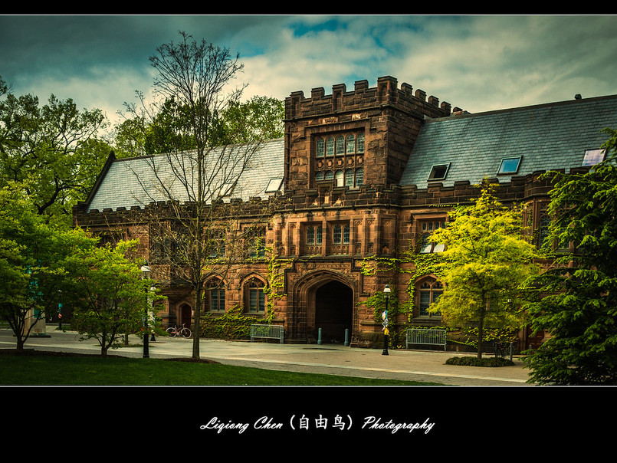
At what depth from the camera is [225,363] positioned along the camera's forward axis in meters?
23.7

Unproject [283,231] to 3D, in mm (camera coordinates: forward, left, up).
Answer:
(39277, 1383, -21)

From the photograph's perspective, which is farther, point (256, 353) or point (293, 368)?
point (256, 353)

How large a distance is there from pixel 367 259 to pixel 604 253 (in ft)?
65.7

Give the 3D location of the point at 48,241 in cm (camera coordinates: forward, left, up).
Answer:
(2297, 853, -31)

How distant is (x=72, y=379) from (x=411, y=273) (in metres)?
21.5

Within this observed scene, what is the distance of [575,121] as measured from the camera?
34.5m

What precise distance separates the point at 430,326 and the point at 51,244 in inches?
754

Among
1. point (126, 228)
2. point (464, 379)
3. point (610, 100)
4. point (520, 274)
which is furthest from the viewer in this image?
point (126, 228)

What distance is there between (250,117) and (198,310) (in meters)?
35.6

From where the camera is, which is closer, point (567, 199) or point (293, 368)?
point (567, 199)

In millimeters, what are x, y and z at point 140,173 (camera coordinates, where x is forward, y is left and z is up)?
(50922, 12244, 4223)

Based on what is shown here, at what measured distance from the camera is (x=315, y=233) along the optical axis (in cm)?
3847

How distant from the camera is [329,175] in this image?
39048 millimetres

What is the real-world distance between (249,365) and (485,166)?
59.1 ft

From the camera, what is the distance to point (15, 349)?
2418cm

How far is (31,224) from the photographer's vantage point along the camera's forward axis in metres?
22.6

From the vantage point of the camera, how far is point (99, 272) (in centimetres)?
2343

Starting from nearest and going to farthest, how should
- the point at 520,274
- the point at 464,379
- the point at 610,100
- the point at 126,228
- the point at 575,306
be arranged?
the point at 575,306
the point at 464,379
the point at 520,274
the point at 610,100
the point at 126,228

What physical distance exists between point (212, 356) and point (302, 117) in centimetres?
1721

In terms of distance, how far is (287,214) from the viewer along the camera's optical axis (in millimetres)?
39117

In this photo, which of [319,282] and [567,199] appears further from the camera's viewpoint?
[319,282]

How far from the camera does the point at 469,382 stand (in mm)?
20582
